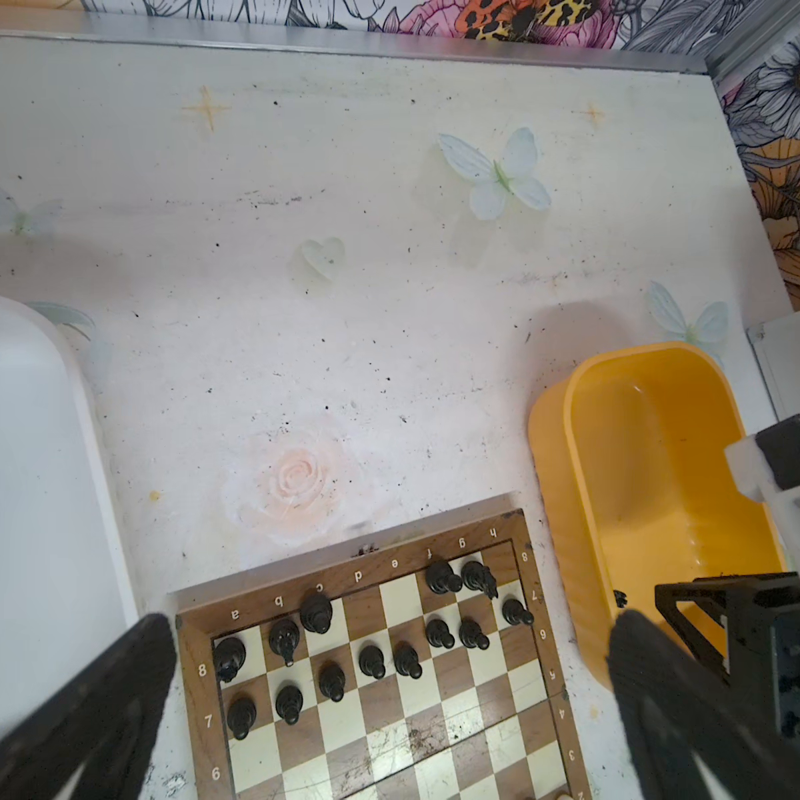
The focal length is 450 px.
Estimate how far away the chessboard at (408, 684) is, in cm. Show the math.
True span ≈ 24.0 cm
Edge pixels: (190, 730), (556, 654)
Span in pixels = √((556 - 190)² + (730 - 654)²) = 374 px
Distance from the camera = focal length · true span / span in pixels = 450 · 24.0 / 374 = 28.9 cm
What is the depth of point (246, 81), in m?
0.358
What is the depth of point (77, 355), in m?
0.284
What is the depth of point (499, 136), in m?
0.424
